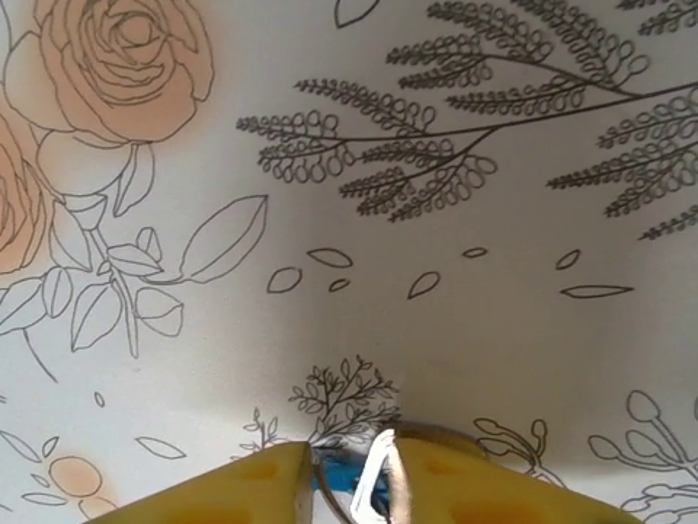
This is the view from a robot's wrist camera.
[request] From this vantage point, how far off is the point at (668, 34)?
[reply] 2.5 inches.
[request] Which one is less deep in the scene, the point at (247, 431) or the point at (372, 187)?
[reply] The point at (372, 187).
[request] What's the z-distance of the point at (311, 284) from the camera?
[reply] 3.5 inches.
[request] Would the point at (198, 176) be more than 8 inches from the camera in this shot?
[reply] No.
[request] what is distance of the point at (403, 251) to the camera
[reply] 3.3 inches.
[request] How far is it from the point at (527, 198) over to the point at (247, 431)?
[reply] 2.5 inches.
